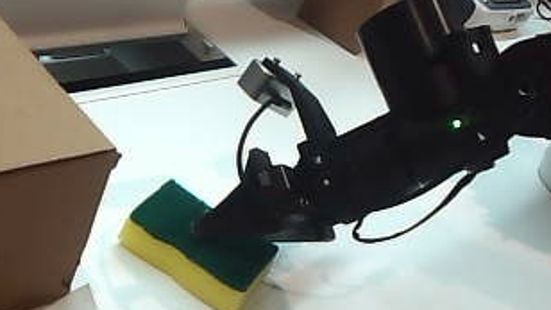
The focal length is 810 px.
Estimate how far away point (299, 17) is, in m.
1.03
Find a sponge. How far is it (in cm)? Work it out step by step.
Location: (220, 271)
Endpoints: (136, 208), (256, 284)
Span in pixels = √((256 - 136)² + (284 - 208)²) = 142 px
Real span ≈ 10.3 cm
Distance = focal length × real span / span in pixels = 810 × 10.3 / 142 = 58.8 cm
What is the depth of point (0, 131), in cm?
35.8
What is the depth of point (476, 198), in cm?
85.3
